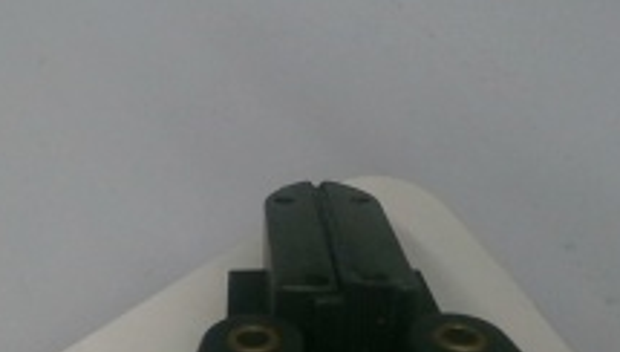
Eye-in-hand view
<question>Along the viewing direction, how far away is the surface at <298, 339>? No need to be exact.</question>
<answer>0.07 meters</answer>
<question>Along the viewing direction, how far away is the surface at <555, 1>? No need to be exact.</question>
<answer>0.18 meters</answer>
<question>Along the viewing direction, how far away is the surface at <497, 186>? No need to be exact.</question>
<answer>0.15 meters</answer>
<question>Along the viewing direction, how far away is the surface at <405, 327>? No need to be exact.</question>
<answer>0.07 meters</answer>
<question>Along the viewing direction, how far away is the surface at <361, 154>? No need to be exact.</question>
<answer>0.16 meters</answer>
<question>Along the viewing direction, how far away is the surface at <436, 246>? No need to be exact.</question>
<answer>0.11 meters</answer>
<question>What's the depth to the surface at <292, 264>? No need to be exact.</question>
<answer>0.08 meters</answer>
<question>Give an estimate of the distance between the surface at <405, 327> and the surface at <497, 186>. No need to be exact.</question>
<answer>0.09 meters</answer>
